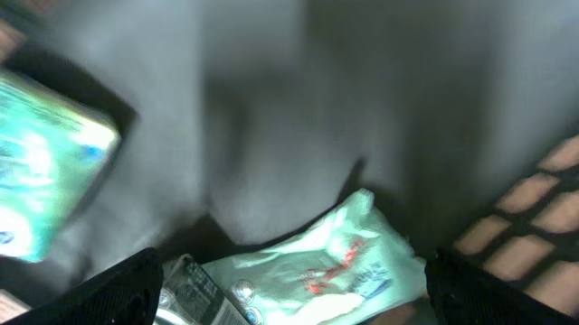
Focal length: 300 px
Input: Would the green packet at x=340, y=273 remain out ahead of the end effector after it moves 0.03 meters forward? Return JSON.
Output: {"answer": true}
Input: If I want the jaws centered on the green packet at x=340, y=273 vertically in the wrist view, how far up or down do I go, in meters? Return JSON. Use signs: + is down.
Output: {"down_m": 0.057}
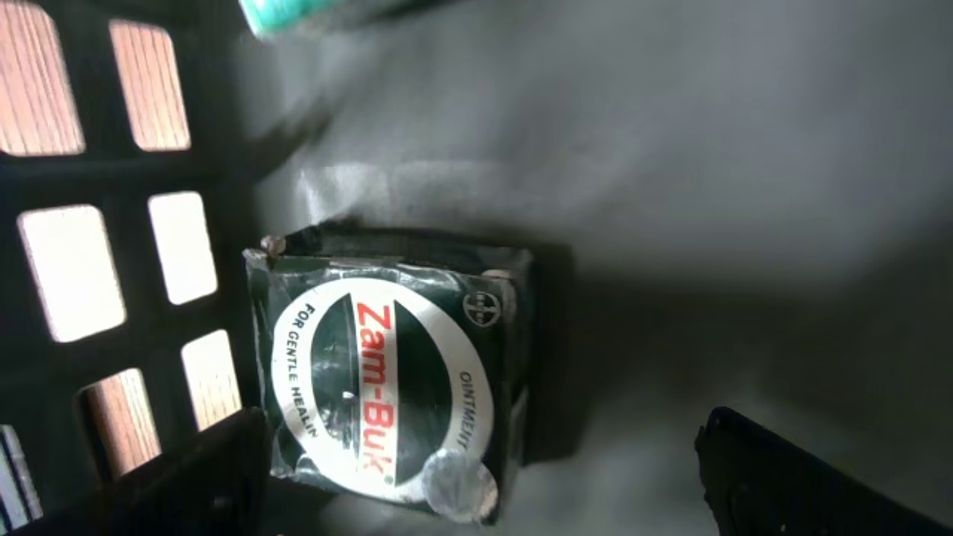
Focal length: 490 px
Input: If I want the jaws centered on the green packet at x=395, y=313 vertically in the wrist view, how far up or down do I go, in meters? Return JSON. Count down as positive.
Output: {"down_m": -0.020}
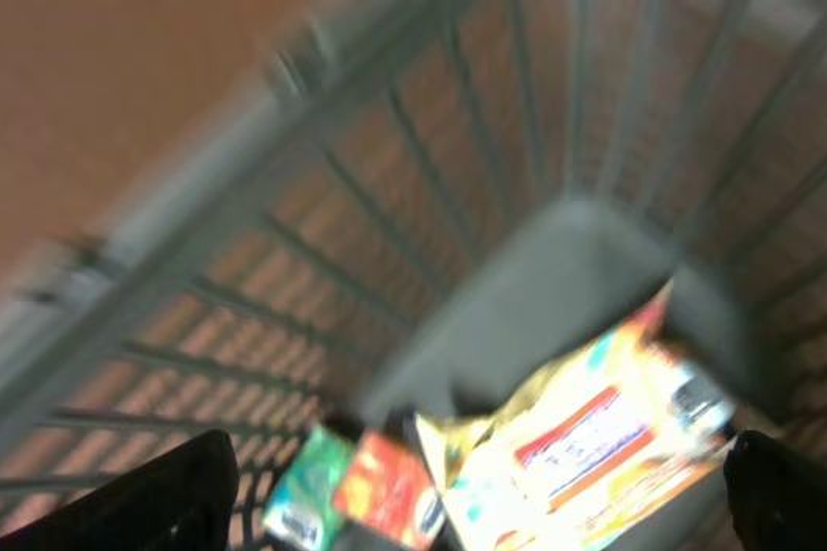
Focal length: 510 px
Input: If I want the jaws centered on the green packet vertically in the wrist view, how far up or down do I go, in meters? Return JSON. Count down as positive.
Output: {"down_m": 0.217}
